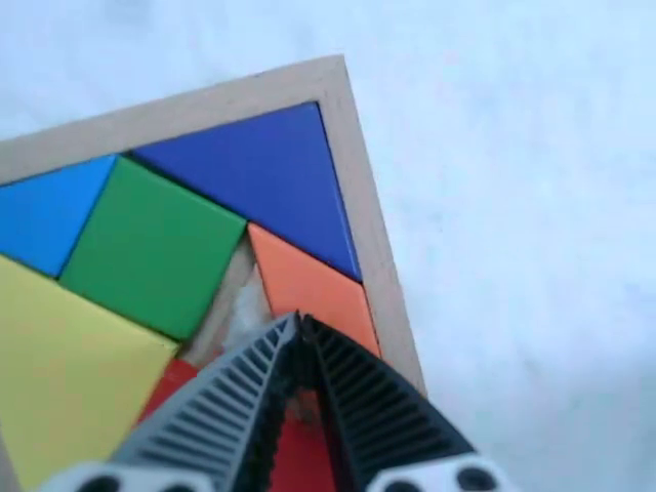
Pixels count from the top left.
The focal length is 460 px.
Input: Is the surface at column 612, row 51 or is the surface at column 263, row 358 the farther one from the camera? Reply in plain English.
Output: I'd go with the surface at column 612, row 51.
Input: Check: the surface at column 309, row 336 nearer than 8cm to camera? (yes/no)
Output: No.
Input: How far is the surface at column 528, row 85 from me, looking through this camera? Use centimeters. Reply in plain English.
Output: I'd say 12.6cm.
